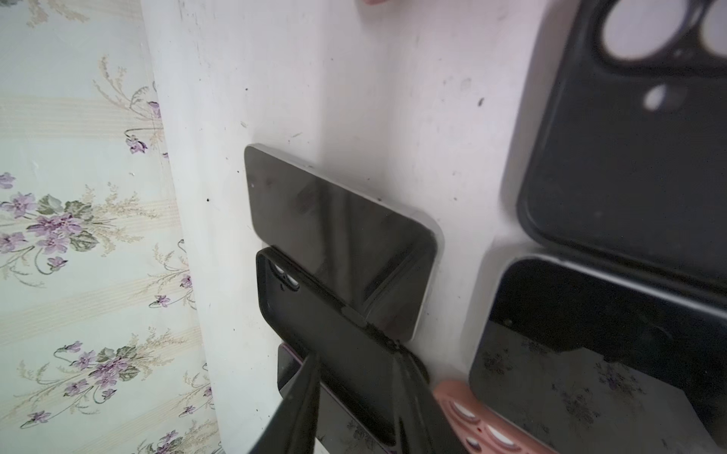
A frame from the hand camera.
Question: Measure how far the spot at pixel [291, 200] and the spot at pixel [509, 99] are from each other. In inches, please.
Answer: 5.0 inches

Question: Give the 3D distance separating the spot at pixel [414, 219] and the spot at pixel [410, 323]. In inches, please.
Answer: 2.1 inches

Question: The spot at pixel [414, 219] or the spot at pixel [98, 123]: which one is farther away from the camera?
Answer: The spot at pixel [98, 123]

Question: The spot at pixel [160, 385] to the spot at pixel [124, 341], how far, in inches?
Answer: 4.3 inches

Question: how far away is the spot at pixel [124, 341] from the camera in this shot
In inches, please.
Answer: 14.8 inches

